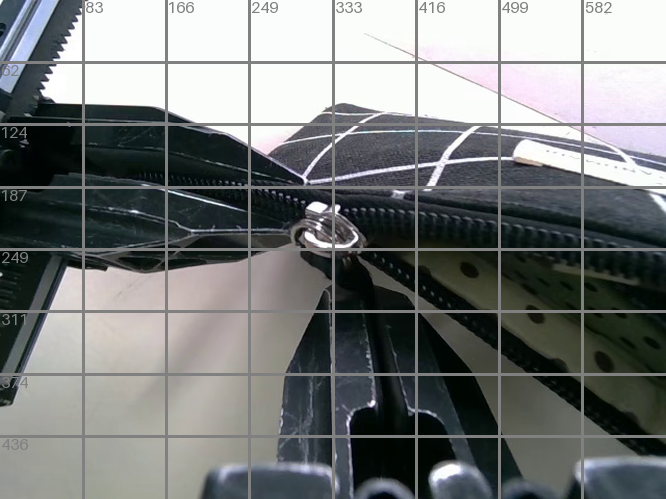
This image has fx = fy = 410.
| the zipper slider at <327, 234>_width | 12 mm |
